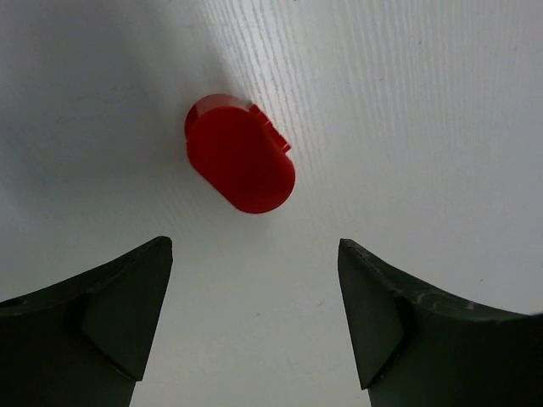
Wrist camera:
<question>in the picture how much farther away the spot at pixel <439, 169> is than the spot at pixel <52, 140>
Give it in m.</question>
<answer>Roughly 0.069 meters.</answer>
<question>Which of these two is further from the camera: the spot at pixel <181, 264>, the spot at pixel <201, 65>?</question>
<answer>The spot at pixel <181, 264>.</answer>
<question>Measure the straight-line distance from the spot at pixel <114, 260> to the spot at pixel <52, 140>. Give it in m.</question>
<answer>Roughly 0.097 meters.</answer>
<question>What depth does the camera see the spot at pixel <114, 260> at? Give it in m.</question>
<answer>Roughly 0.110 meters.</answer>
